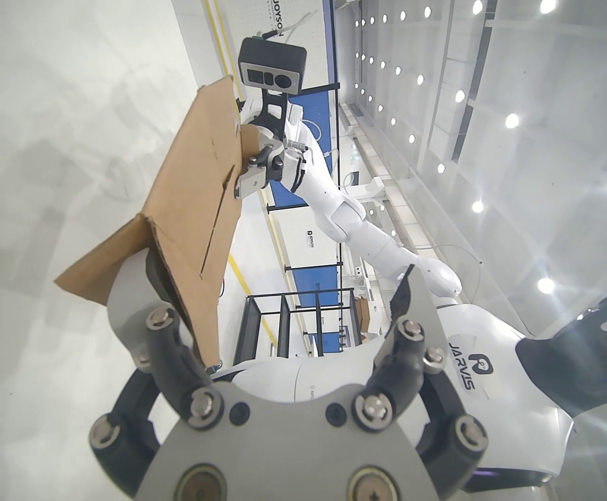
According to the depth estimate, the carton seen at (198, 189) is 0.14 metres from the camera.
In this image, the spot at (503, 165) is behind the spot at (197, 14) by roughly 1.55 metres.
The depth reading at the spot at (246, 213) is 2.63 metres.
